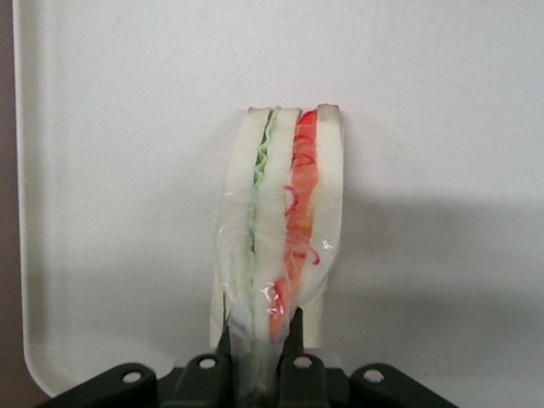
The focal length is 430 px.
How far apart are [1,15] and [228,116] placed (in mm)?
130

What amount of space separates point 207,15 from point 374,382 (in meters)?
0.188

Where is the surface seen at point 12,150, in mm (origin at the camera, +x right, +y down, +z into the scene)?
(-143, -30, 243)

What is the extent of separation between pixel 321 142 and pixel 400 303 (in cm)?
10.1

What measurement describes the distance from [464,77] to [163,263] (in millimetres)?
190

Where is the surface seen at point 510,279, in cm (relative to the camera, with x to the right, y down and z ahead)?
(13.0, 4.1, 22.4)

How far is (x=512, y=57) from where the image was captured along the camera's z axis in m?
0.203

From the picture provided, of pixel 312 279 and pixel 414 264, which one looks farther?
pixel 414 264

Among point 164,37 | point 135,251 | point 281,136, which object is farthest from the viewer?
point 135,251

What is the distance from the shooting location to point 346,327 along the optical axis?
0.768 feet

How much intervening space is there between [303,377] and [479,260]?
154 millimetres

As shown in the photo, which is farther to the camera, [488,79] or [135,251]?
[135,251]

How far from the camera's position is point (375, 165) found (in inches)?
8.68

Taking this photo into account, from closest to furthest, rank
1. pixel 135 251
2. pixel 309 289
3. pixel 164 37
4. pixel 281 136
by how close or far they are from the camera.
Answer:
pixel 309 289 → pixel 281 136 → pixel 164 37 → pixel 135 251

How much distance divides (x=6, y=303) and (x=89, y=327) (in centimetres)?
5.2

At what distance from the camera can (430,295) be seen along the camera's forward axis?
0.228 m

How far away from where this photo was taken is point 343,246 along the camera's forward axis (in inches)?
9.01

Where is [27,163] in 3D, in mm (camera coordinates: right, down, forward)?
(-132, -22, 237)

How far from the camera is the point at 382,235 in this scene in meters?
0.226

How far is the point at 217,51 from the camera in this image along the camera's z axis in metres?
0.218

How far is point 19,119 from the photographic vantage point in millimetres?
229

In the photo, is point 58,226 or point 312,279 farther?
point 58,226

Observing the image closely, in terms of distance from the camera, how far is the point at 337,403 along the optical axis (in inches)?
4.22
